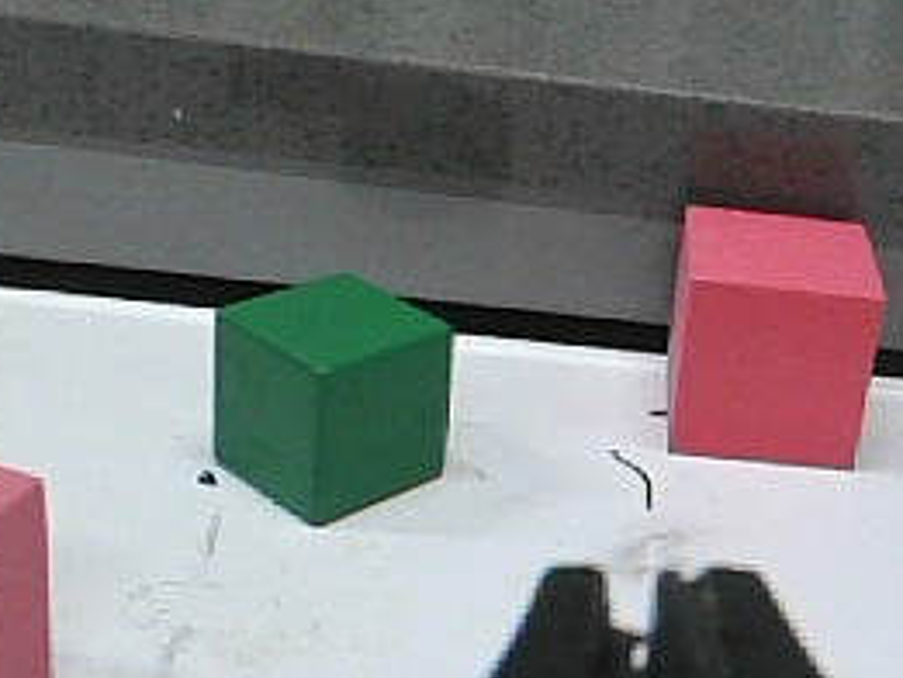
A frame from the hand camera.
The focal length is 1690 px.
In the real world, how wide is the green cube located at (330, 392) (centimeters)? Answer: 6.4 cm
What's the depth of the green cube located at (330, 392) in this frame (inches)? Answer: 17.7 in
